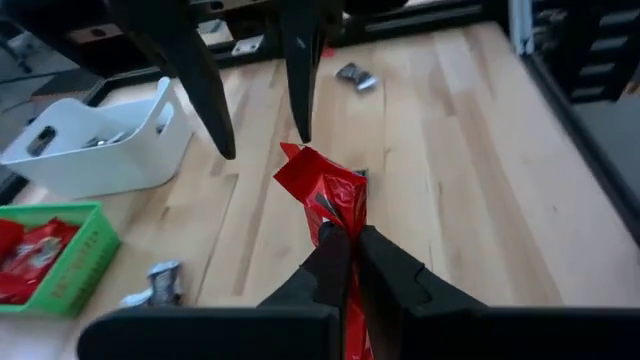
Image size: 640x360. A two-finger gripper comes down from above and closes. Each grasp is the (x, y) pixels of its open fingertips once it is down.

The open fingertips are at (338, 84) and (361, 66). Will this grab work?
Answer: Yes

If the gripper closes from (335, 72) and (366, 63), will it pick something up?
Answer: No

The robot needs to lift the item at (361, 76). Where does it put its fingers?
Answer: [[341, 92], [380, 72]]

